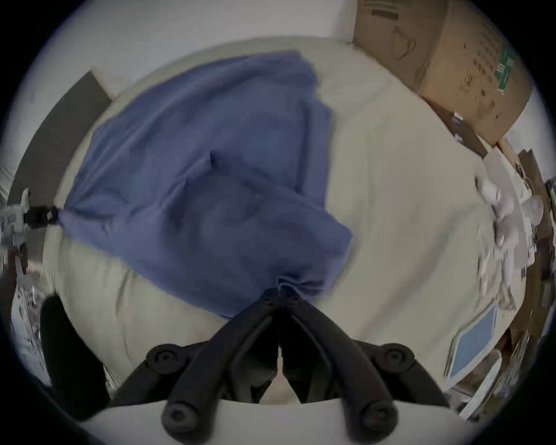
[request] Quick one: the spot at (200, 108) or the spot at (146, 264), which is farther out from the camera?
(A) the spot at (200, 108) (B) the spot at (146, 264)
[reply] (A)
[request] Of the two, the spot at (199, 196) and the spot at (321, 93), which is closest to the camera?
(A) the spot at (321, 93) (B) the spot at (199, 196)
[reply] (B)
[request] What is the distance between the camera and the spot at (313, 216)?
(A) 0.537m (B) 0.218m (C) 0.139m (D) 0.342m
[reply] (C)
